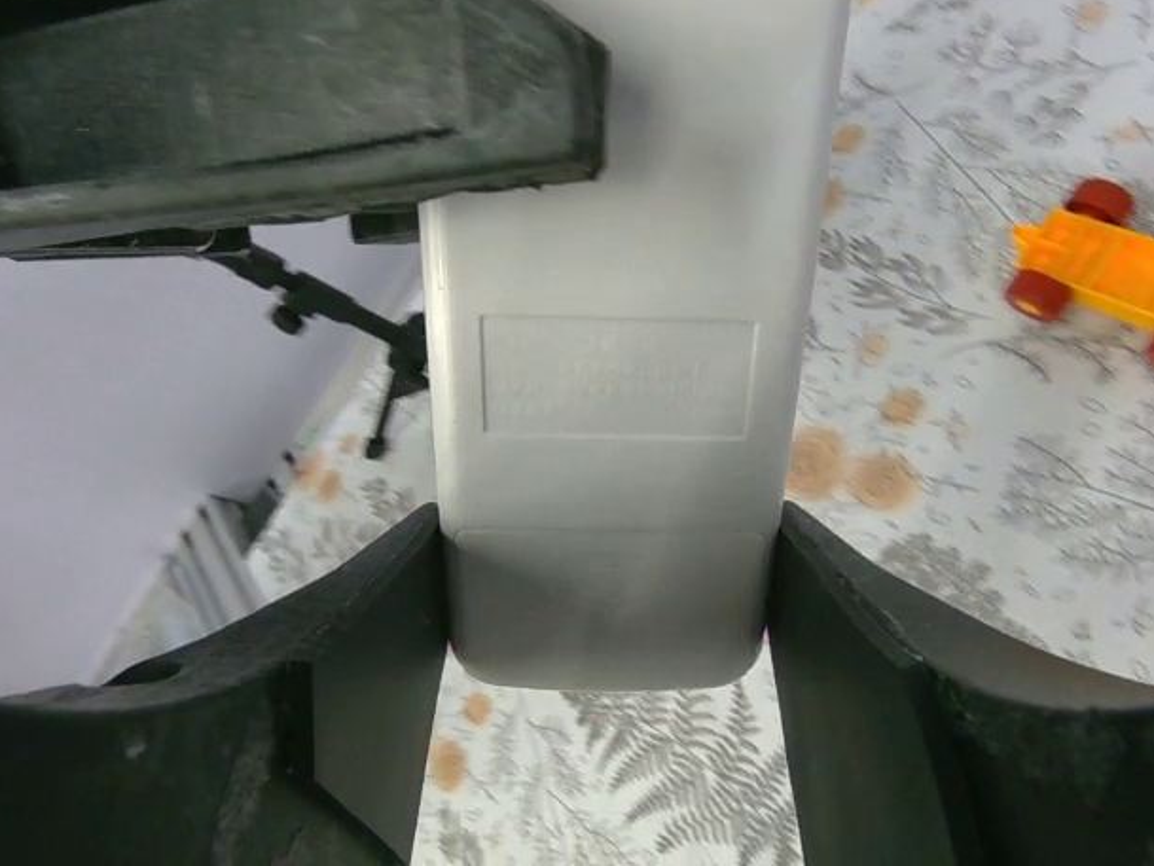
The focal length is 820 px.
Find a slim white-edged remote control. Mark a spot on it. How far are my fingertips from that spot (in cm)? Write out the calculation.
Where the fingertips would meet: pixel (607, 521), depth ≈ 14.9 cm
Slim white-edged remote control: pixel (618, 287), depth ≈ 10.5 cm
Ahead = object depth - fingertip depth = 10.5 - 14.9 = -4.4 cm
Right of the fingertips ≈ 0.2 cm
Down from the fingertips ≈ -3.5 cm
Distance = √(ahead² + right² + down²) = √((-4.4)² + 0.2² + (-3.5)²) = 5.6 cm
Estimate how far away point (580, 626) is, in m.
0.127
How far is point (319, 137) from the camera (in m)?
0.083
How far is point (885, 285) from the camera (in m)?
0.433
